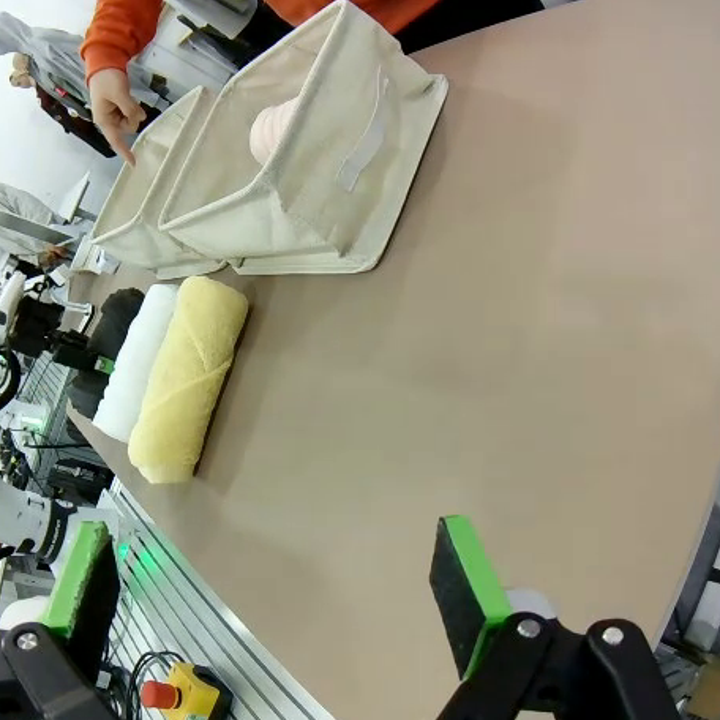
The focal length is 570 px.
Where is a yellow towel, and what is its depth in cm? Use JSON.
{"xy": [196, 352], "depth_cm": 59.1}
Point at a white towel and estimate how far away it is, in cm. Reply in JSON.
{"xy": [119, 408], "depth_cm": 69.7}
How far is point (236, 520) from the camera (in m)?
0.521
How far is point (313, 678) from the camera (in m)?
0.376
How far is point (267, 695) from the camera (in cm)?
61.2
